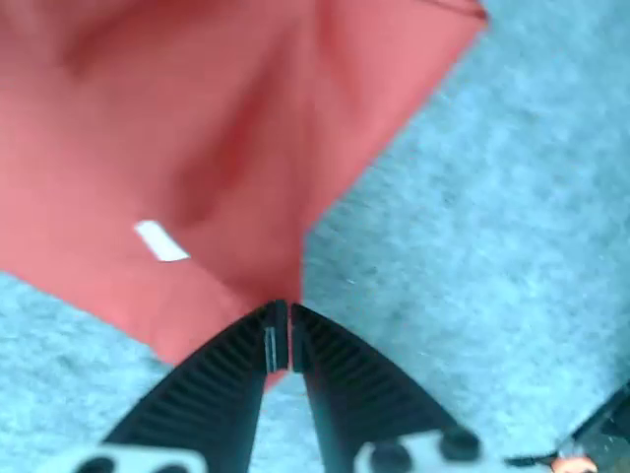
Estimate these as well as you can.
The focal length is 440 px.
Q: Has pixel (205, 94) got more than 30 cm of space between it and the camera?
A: no
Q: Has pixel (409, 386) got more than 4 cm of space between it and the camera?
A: yes
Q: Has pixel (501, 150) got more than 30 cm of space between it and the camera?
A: no
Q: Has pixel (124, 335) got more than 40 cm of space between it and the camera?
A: no
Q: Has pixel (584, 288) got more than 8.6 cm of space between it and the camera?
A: yes
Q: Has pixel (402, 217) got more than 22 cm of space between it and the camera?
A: no
